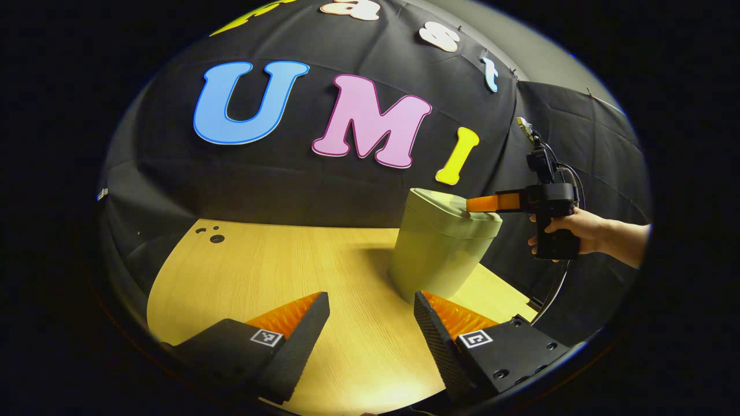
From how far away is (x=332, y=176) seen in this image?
566mm

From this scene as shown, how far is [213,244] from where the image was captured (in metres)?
0.418

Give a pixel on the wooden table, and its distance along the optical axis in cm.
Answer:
(260, 271), 39.7 cm

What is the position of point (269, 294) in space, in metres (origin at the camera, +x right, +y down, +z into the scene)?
(-0.225, 0.206, 0.336)

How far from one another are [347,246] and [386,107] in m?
0.536

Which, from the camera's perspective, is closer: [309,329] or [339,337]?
[309,329]

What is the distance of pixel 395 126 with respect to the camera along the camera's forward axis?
1.751ft

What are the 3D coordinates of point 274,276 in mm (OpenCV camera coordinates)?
(-240, 178, 400)

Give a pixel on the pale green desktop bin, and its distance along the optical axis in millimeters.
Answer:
(436,254), 359 millimeters

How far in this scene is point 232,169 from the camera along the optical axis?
0.421 m

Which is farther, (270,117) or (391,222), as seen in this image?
(391,222)

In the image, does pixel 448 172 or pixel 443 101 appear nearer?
pixel 443 101

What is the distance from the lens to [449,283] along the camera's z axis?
16.07 inches

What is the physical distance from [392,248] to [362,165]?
0.352 metres

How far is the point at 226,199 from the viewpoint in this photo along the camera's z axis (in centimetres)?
48.0

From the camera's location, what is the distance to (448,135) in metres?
0.617

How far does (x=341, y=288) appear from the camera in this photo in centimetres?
42.7

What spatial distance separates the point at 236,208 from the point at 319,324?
23.53 inches

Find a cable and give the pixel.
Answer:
(551, 299)

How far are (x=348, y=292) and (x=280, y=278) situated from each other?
17.6 centimetres
